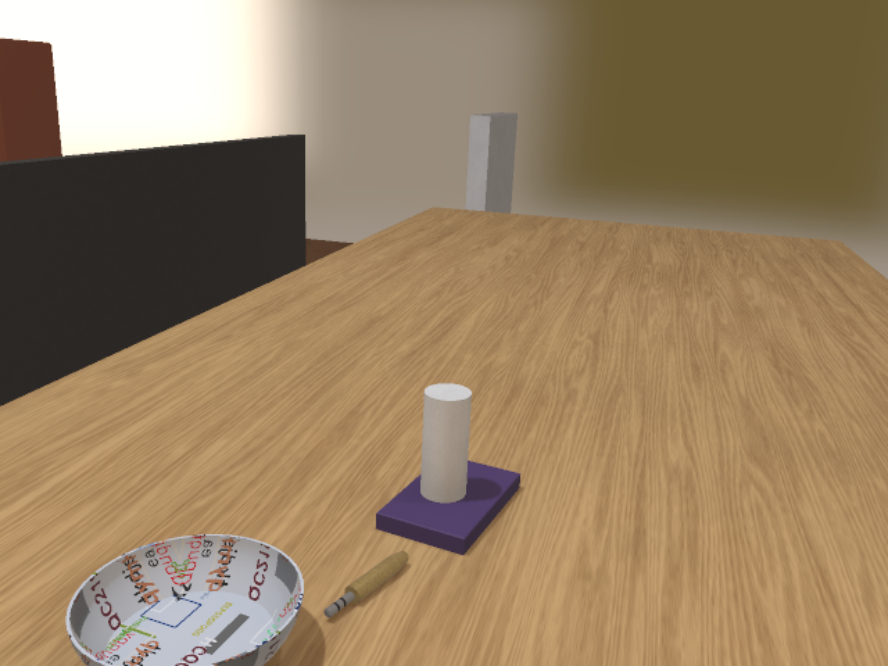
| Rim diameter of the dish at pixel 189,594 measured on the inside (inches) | 2.8 |
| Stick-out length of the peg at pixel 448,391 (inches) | 2.0 |
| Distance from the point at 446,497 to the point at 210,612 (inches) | 4.6 |
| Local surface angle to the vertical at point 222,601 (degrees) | 90 |
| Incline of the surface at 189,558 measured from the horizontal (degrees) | 66 |
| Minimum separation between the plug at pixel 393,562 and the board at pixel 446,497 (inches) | 0.7 |
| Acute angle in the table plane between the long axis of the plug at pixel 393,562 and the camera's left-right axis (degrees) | 56 |
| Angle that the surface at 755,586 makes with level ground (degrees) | 0 |
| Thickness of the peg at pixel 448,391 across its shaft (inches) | 0.8 |
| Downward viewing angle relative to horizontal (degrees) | 17 |
